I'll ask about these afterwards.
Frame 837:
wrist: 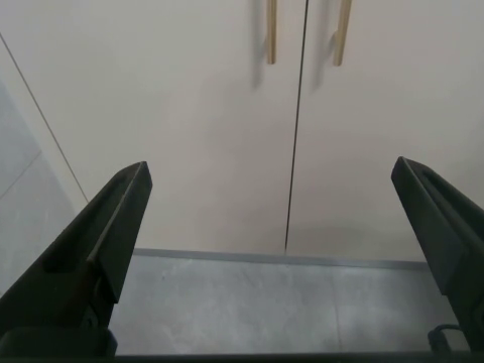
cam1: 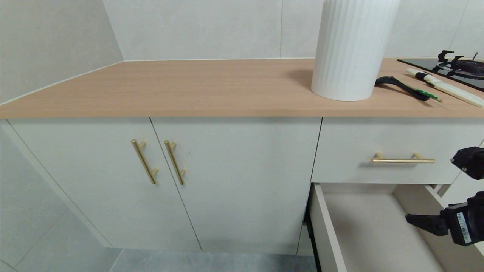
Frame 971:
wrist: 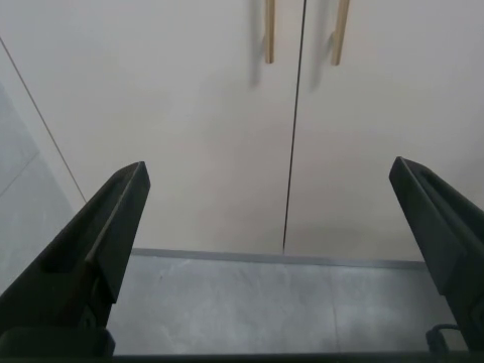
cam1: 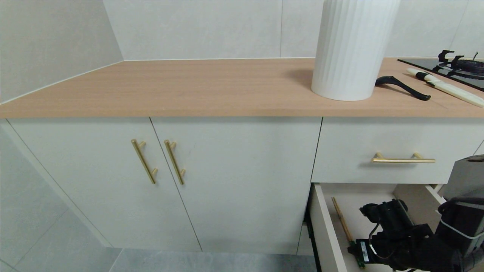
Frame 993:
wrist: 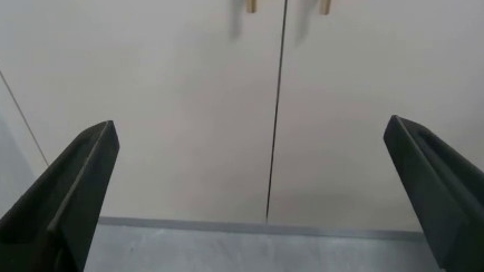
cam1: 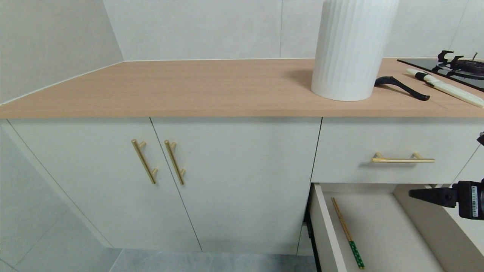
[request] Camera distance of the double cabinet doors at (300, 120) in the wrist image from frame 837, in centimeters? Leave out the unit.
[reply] 46.5
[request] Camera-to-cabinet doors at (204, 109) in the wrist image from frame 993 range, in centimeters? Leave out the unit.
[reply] 51.1
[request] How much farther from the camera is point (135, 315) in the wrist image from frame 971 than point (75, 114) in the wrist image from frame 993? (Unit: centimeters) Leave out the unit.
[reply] 20.5
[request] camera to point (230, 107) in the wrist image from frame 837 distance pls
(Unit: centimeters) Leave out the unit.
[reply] 45.9
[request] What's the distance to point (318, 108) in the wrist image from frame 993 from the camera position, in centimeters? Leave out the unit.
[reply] 50.6
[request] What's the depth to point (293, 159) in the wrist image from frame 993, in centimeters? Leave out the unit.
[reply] 57.5
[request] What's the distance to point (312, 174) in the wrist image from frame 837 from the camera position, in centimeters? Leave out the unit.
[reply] 53.3
